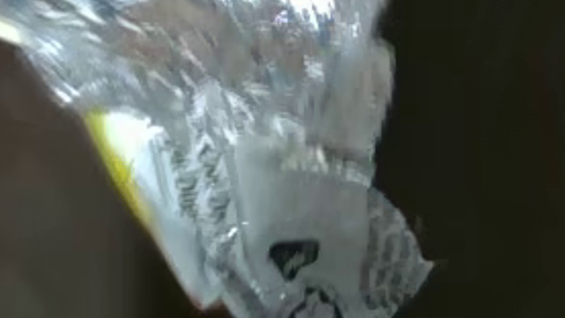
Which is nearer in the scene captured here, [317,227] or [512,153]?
[317,227]

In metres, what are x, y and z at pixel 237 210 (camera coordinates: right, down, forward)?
(-0.006, 0.007, 0.086)

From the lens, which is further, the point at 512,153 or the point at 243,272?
the point at 512,153

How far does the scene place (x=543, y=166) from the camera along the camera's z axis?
0.362ft

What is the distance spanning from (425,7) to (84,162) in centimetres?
6.4

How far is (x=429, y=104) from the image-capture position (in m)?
0.112

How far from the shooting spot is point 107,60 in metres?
0.096

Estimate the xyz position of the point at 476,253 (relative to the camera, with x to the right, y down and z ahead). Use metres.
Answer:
(0.033, 0.016, 0.109)

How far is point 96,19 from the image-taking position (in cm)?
9.9

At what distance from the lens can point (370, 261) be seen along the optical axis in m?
0.086

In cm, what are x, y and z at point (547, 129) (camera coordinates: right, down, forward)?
(4.6, -0.5, 11.1)

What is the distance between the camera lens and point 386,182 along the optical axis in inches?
4.35

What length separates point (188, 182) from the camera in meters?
0.088

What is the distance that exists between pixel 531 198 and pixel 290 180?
0.047 m

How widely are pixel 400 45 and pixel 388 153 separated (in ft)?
0.063

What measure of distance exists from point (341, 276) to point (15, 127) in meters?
0.063

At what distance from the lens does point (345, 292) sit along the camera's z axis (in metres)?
0.084

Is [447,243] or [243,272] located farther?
[447,243]

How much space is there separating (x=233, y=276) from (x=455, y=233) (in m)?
0.043

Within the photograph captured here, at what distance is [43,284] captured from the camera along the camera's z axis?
0.361 feet

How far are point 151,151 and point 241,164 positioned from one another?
0.041 ft
